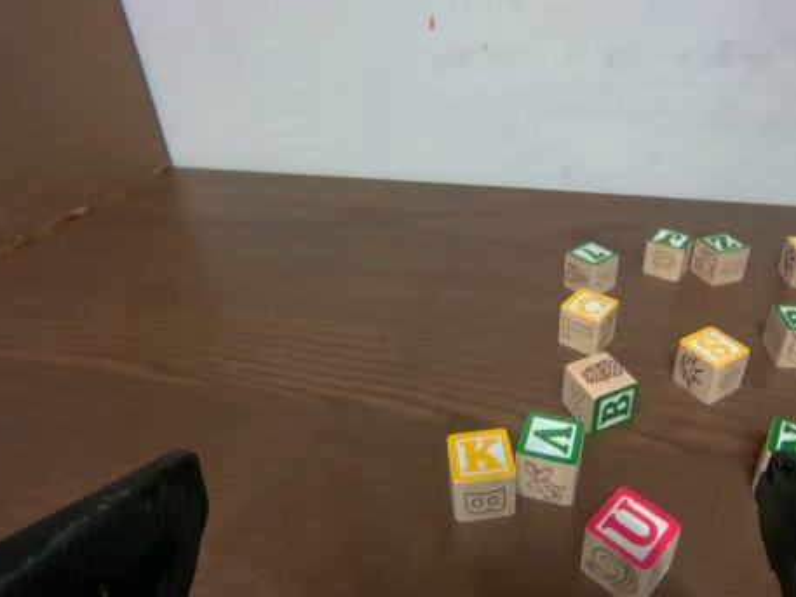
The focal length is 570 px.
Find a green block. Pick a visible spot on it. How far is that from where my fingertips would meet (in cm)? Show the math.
Where the fingertips would meet: pixel (472, 484), depth: about 9.5 cm
Green block: pixel (553, 434), depth: about 28.1 cm
Forward = object depth - fingertip depth = 28.1 - 9.5 = 18.6 cm
Right of the fingertips: about 3.8 cm
Down from the fingertips: about 4.1 cm
Distance = sqrt(forward^2 + right^2 + down^2) = sqrt(18.6^2 + 3.8^2 + 4.1^2) = 19.4 cm
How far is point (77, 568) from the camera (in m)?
0.066
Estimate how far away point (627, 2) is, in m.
0.513
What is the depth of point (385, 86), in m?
0.599
